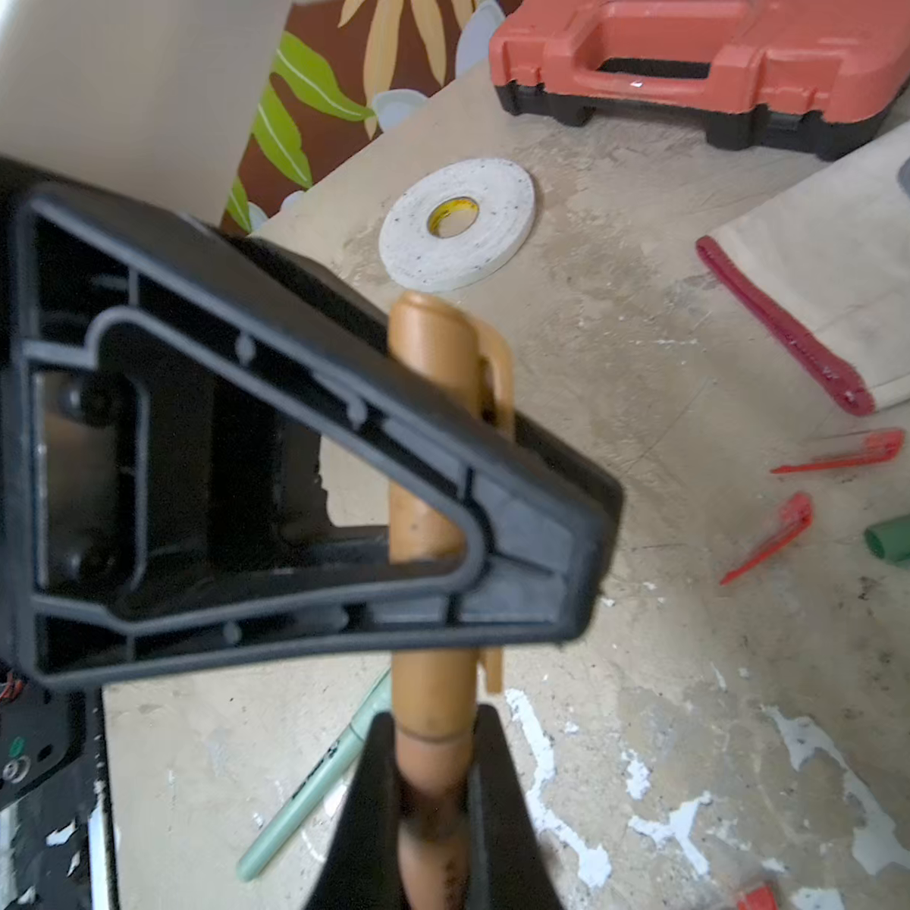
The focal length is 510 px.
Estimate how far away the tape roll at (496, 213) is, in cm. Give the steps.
Real size ≈ 12.2 cm
Opposite edges: (382, 263), (534, 187)
Apparent size = √((534 − 382)² + (263 − 187)²) = 170 px
Depth = focal length × real size / apparent size = 510 × 12.2 / 170 = 36.6 cm
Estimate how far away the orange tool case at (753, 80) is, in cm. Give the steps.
Real size ≈ 25.8 cm
Opposite edges: (491, 80), (909, 80)
Apparent size = 909 − 491 = 418 px
Depth = focal length × real size / apparent size = 510 × 25.8 / 418 = 31.5 cm
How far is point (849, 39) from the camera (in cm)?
26.4
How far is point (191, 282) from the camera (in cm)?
6.0
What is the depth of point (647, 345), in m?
0.291
